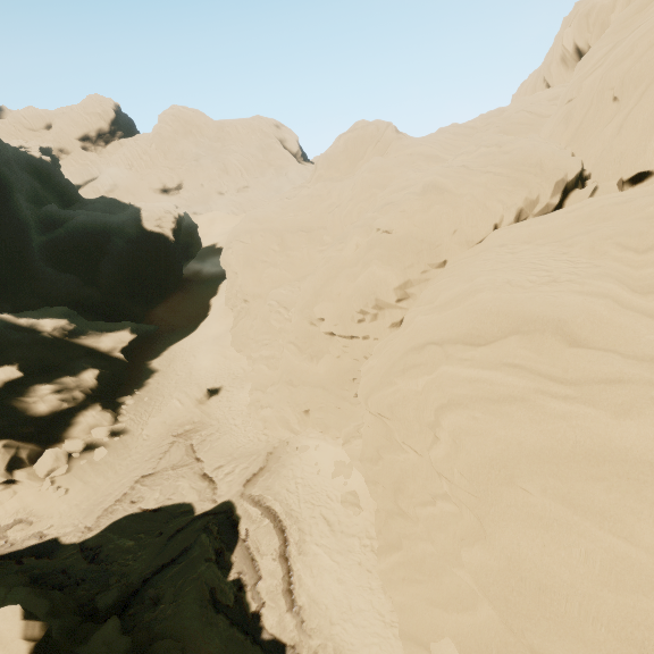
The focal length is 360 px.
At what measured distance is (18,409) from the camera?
74.5 ft

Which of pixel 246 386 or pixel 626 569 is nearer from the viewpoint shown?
pixel 626 569

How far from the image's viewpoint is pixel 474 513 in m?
8.79

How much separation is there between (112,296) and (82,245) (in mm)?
8392

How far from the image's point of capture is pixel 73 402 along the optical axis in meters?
25.2

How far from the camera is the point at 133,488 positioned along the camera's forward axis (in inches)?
801

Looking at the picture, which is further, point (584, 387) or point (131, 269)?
point (131, 269)

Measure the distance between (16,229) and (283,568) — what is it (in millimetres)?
41896

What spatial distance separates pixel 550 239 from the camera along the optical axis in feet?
37.2

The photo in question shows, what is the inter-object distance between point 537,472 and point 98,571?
1845 cm

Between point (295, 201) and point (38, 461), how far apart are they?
82.4ft

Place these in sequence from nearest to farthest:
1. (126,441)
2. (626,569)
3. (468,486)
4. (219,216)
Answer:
(626,569), (468,486), (126,441), (219,216)

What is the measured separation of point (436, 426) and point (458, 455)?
89 centimetres

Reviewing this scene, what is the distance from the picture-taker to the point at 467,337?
949cm

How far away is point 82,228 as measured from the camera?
45.1m

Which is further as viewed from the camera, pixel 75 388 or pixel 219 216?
pixel 219 216

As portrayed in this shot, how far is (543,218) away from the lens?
40.0ft

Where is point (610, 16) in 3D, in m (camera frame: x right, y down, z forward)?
(18.15, -19.86, 22.74)

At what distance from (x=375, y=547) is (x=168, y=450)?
1448 centimetres

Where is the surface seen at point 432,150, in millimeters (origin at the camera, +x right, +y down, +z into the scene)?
(6372, -10659, 21741)

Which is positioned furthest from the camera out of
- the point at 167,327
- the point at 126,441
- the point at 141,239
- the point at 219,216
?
the point at 219,216

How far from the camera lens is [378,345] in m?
14.8

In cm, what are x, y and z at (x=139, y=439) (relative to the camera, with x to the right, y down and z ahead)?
(-1235, 745, 2429)
